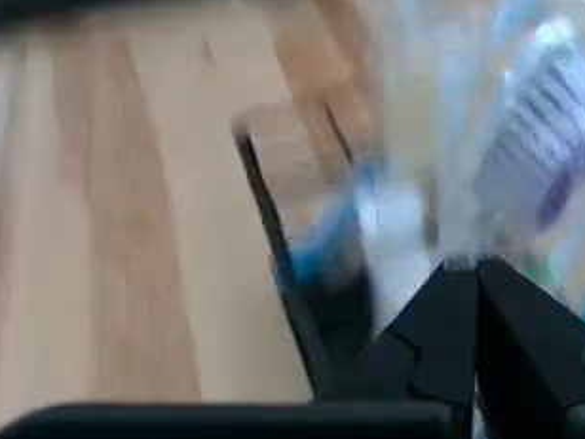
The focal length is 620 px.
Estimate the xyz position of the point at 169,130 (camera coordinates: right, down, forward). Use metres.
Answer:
(-0.078, -0.059, 0.422)

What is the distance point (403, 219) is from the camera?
0.205m

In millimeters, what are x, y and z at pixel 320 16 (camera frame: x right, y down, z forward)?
(22, -162, 484)

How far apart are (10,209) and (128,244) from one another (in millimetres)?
83

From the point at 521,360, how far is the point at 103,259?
0.316 meters

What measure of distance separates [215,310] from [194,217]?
66mm

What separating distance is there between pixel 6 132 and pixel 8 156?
0.087 feet

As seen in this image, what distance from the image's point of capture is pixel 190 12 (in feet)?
1.697

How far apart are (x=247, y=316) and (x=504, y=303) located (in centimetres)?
24.5

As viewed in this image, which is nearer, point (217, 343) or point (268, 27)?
point (217, 343)

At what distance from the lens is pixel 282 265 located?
0.946 feet

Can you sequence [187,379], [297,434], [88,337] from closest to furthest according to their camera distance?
[297,434], [187,379], [88,337]

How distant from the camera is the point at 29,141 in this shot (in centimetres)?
43.8

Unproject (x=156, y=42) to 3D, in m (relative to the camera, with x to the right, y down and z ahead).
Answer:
(-0.102, -0.137, 0.494)

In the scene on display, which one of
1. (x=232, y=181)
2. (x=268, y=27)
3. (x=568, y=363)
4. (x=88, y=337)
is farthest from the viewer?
(x=268, y=27)

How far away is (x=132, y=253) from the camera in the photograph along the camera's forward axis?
14.11 inches

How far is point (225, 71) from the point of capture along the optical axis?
455mm

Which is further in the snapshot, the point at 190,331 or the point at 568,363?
the point at 190,331

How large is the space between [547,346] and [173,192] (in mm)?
331

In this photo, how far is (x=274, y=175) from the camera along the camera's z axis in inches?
14.85

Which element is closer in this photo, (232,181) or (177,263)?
(177,263)

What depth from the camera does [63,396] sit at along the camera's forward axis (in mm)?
310

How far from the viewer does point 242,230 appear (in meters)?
0.353
